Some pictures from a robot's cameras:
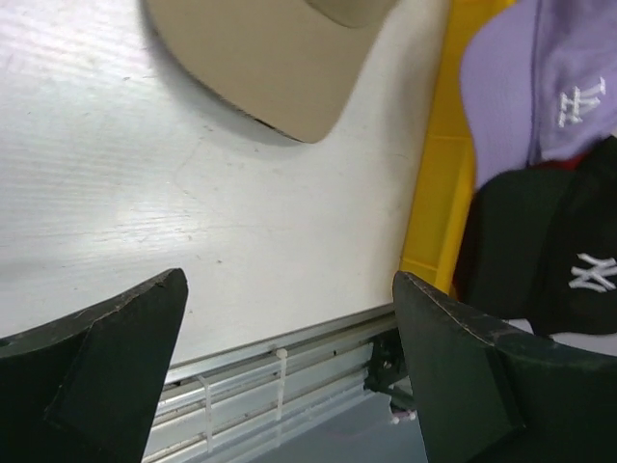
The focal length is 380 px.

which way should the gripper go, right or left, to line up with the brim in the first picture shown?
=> right
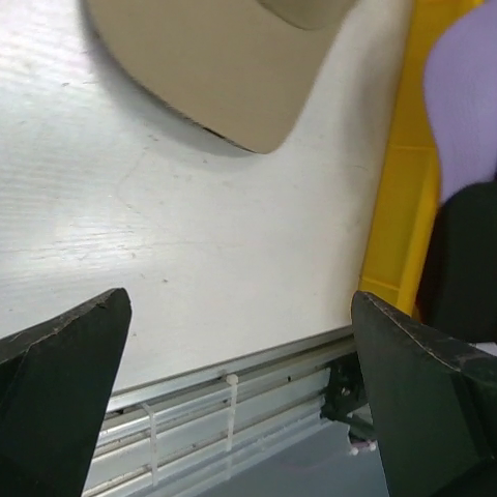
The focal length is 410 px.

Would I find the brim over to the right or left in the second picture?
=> right
